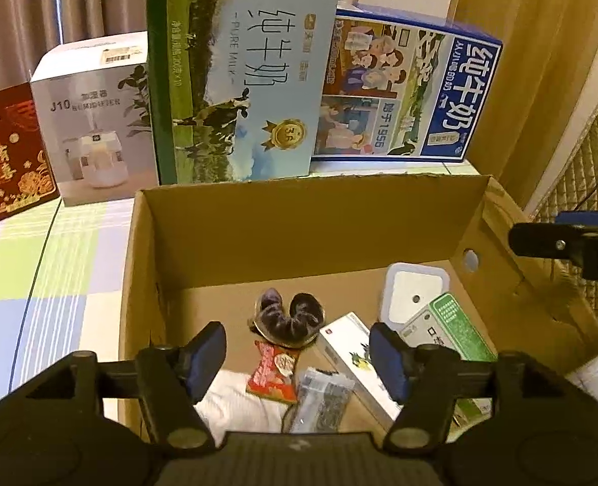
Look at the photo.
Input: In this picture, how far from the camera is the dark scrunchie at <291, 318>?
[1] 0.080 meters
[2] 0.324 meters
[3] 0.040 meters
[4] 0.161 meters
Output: 2
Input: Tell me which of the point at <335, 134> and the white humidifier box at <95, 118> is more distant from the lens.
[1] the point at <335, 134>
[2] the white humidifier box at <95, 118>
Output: 1
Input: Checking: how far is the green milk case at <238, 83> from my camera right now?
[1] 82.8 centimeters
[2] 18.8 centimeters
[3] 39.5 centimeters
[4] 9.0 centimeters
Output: 3
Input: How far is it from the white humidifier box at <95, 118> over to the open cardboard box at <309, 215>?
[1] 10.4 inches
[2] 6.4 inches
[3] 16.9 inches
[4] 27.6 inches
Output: 1
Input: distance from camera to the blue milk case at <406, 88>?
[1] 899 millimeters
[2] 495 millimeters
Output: 2
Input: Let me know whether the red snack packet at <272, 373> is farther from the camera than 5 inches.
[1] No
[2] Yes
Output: 2
